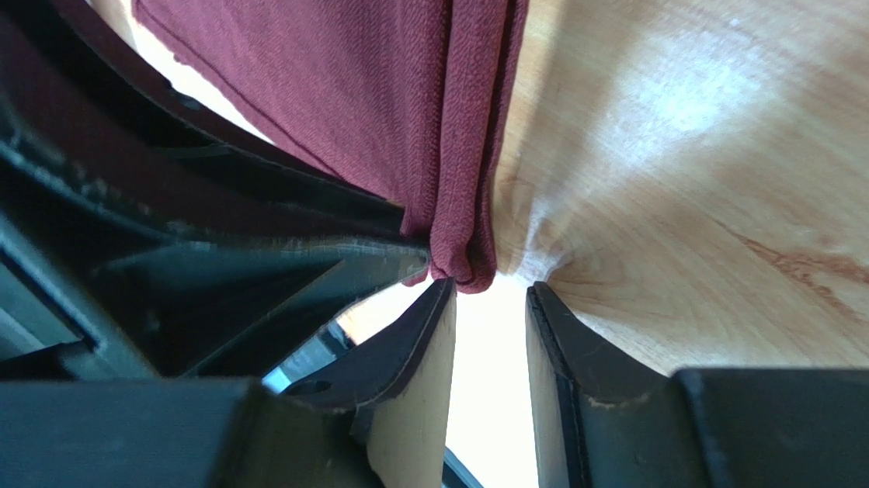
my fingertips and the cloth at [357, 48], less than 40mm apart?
No
